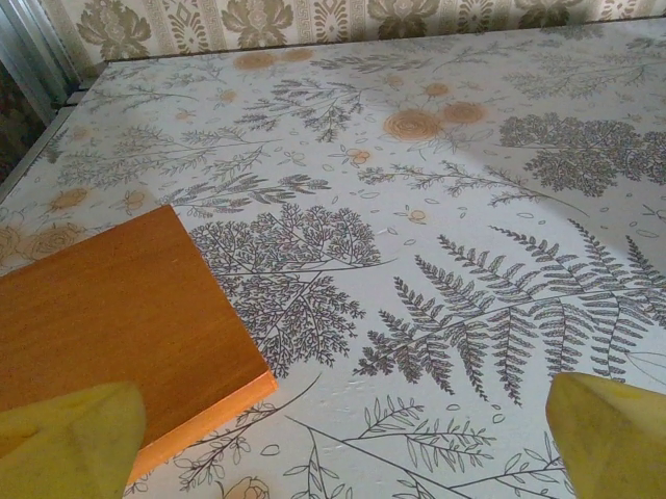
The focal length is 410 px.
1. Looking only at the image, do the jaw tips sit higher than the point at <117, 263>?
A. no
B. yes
A
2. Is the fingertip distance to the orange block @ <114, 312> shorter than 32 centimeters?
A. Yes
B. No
A
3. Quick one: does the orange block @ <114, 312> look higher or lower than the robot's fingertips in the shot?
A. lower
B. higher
B
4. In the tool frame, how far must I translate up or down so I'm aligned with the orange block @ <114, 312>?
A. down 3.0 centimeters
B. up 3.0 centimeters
A
